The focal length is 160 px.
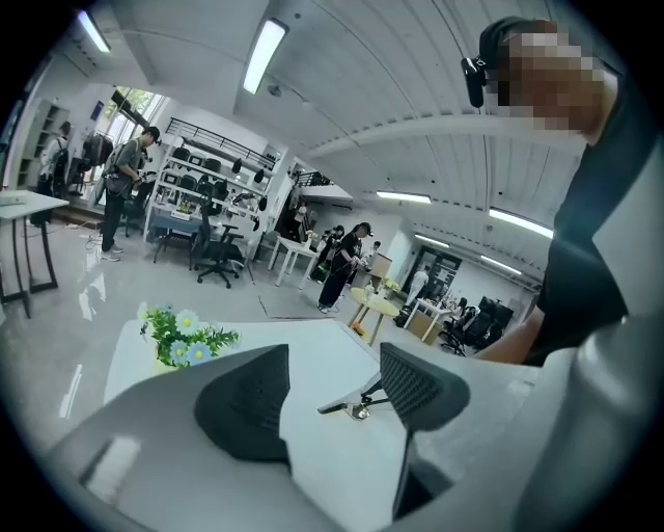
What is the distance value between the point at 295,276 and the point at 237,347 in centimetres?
336.1

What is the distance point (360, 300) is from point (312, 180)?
212.04 inches

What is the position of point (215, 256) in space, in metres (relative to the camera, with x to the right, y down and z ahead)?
(-1.537, -0.150, 1.743)

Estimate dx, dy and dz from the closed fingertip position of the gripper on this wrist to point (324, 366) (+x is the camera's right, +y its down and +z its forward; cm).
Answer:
(-3.9, 24.8, 32.4)

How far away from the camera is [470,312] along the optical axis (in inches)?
124.00

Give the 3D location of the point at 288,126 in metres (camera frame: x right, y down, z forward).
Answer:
(-0.885, -2.767, 2.387)

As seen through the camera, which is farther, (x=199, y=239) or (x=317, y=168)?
(x=317, y=168)

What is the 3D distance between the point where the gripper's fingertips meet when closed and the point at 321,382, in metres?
0.37

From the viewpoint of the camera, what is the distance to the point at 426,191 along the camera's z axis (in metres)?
2.81

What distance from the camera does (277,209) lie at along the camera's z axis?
5.06 m

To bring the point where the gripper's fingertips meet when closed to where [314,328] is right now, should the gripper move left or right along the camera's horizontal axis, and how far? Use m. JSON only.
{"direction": "left", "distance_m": 0.086}

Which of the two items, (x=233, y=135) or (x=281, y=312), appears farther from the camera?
(x=233, y=135)

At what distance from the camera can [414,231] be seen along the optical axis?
473.4 centimetres

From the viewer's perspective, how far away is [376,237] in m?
4.69

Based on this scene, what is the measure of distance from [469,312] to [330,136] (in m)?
5.03

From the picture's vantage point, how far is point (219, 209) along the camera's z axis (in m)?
3.31

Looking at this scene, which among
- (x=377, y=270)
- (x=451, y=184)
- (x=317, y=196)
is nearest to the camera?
(x=451, y=184)

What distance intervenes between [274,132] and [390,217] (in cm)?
379.5

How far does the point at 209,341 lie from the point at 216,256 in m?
2.06

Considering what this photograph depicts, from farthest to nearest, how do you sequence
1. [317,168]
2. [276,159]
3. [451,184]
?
[276,159] > [317,168] > [451,184]

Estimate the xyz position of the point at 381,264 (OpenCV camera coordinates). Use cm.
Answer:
(140.9, -9.8, 458.7)

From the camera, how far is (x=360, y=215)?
16.258 feet

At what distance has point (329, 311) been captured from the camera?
263.4cm

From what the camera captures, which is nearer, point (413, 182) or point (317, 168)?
point (413, 182)

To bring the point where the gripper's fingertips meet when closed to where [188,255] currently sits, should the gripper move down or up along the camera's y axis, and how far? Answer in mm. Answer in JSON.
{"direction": "up", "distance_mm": 258}

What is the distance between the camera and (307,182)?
5481 mm

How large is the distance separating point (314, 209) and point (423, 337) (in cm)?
535.2
